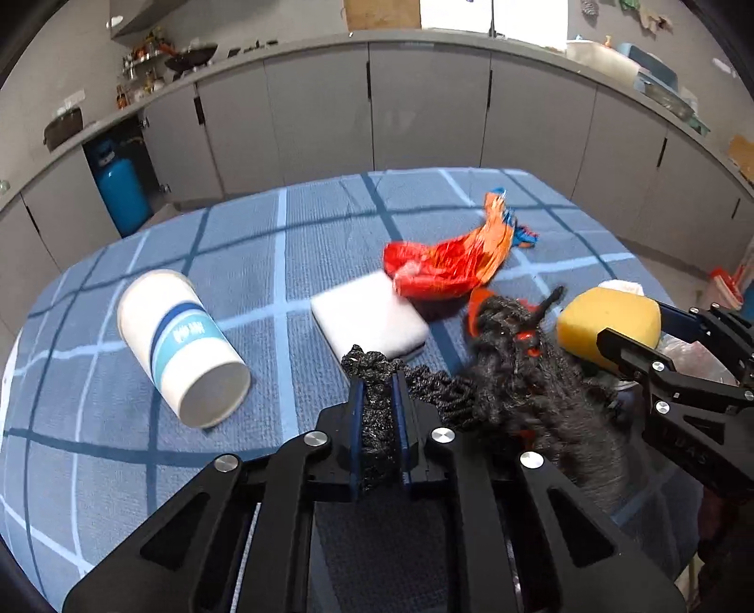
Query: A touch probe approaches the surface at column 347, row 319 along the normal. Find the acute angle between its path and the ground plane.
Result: 87°
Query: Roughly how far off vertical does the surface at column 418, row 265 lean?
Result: 73°
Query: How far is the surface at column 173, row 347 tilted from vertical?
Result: 79°
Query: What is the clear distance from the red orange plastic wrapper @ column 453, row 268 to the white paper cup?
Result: 10 centimeters
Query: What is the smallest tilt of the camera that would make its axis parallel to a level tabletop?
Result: 49°
